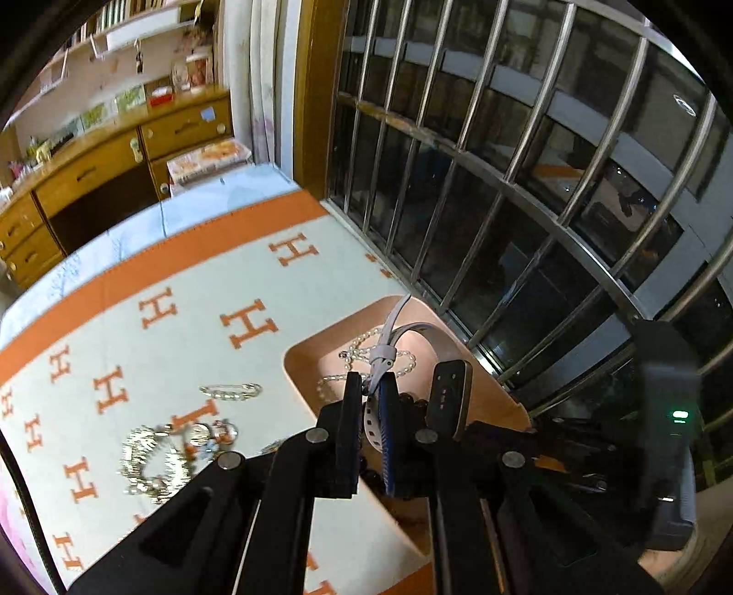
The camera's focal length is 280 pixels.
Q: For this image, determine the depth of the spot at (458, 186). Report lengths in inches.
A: 19.5 inches
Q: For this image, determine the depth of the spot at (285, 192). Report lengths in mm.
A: 387 millimetres
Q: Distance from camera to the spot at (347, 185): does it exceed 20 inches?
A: yes
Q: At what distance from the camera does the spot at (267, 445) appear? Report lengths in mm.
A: 195 millimetres
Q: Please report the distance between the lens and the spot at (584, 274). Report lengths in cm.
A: 34.5 centimetres
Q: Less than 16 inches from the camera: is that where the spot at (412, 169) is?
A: no
